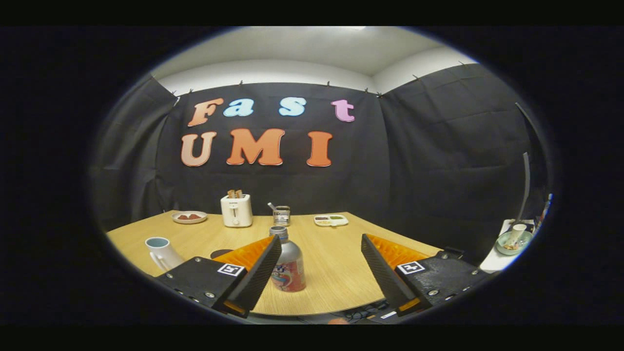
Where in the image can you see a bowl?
(512,241)

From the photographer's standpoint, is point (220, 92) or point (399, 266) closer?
point (399, 266)

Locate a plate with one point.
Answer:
(189, 216)

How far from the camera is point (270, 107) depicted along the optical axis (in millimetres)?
852

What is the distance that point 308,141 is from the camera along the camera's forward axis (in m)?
0.92

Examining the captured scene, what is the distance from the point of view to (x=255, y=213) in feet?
2.75

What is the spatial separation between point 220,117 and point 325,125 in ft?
2.22

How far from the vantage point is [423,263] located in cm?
6.7

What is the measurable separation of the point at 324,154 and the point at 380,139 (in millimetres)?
444

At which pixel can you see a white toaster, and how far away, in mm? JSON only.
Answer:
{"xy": [237, 210], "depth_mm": 634}

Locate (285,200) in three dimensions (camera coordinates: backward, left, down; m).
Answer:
(-0.879, 0.178, 0.146)

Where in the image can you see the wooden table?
(337, 273)

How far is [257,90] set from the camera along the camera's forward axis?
82.2 cm

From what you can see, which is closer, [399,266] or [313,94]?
[399,266]

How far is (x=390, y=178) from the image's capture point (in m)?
1.03

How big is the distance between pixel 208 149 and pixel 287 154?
495 mm

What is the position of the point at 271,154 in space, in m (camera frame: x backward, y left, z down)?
(-0.858, 0.257, -0.156)

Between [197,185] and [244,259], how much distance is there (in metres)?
0.94

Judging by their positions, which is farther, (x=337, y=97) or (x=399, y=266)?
(x=337, y=97)

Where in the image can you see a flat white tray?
(331,220)

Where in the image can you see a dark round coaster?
[220, 253]

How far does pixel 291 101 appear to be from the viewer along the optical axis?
88.5 cm

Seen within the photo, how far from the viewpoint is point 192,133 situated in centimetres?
71.5
